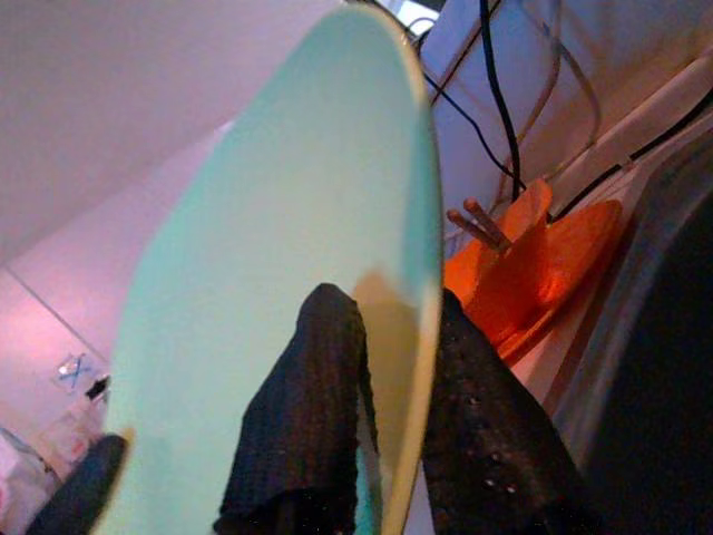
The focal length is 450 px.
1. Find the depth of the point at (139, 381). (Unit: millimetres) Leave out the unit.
226
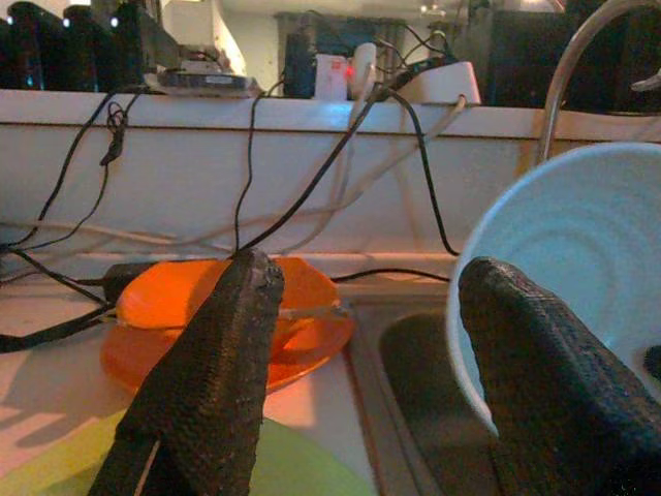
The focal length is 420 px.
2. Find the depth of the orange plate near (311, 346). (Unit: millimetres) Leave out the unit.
379
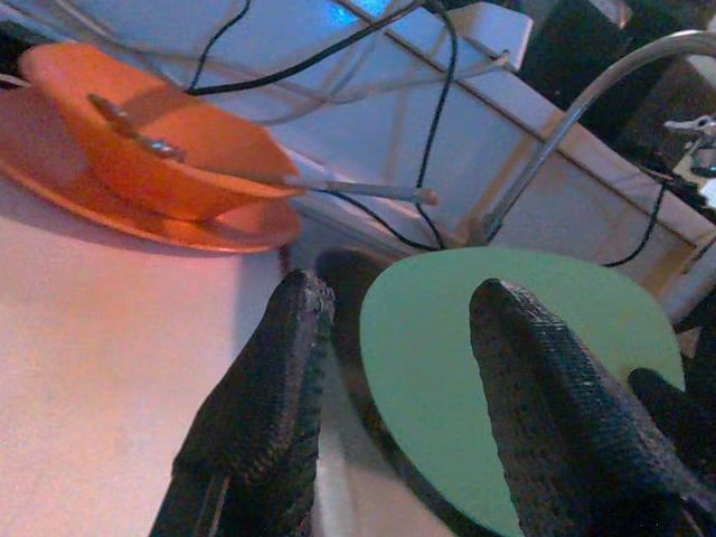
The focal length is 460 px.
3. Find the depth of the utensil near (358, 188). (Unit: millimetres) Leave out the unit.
308
